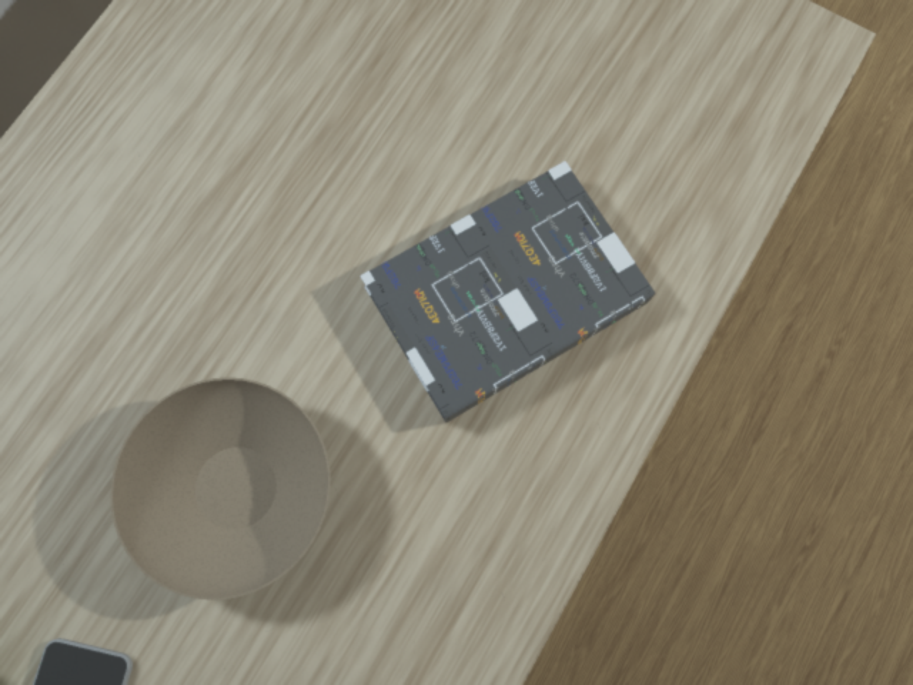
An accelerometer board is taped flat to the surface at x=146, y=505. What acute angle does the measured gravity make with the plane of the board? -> 50 deg
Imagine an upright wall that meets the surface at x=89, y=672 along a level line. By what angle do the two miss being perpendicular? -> 0 deg
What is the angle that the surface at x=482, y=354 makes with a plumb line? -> 90 deg
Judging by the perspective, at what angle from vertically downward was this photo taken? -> 13 deg
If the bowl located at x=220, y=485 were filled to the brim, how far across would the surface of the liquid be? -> 17 cm
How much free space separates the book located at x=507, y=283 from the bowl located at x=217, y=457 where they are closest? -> 10 cm
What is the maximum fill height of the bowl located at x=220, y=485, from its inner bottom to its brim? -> 5 cm
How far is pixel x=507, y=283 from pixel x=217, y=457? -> 30 cm
